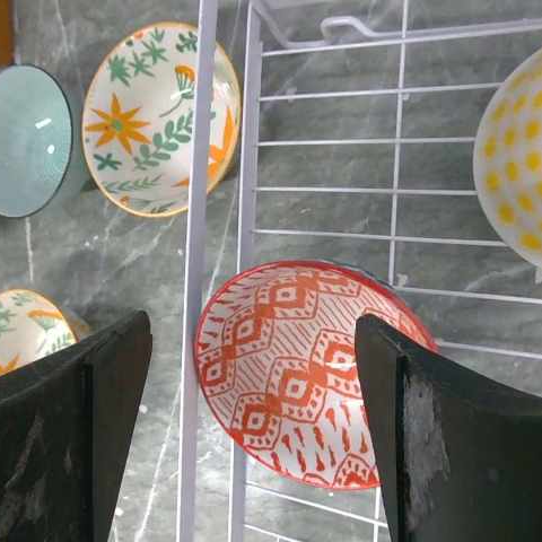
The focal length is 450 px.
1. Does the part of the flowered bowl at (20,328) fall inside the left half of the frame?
yes
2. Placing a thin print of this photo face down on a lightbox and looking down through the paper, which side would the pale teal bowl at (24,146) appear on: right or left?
right
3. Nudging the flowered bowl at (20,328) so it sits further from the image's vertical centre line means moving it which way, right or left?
left
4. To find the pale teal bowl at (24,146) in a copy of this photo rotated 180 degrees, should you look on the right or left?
right
